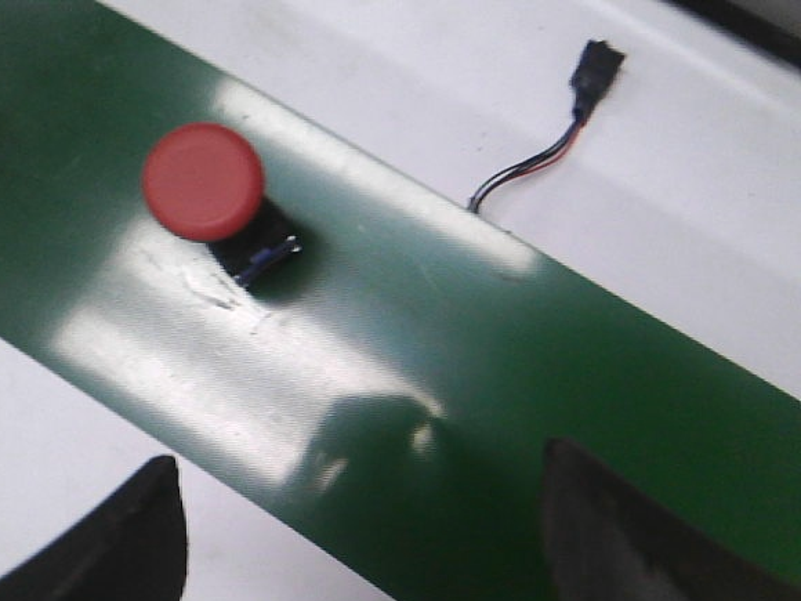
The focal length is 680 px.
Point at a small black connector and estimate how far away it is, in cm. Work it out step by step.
Pixel: (594, 76)
Opposite edges: (574, 73), (607, 90)
Span in the image = √((607 − 574)² + (90 − 73)²) = 37 px
True span ≈ 1.9 cm
Distance = focal length × true span / span in the image = 680 × 1.9 / 37 = 34.9 cm
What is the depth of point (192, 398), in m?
0.272
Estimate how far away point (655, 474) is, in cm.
26.0
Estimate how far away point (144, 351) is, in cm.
27.6
